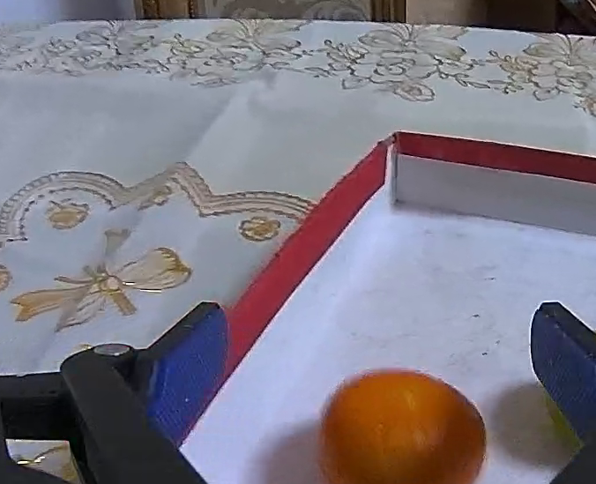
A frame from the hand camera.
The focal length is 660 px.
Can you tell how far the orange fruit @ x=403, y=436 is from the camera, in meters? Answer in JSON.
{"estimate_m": 0.157}
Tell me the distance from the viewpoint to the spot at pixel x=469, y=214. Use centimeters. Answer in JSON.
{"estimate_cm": 27.9}
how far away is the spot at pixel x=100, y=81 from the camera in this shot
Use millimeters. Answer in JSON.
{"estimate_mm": 431}
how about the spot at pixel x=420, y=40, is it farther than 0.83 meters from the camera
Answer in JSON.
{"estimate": false}
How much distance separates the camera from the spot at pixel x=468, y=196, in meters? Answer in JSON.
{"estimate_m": 0.274}
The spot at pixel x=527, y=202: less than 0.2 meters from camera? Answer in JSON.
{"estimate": false}
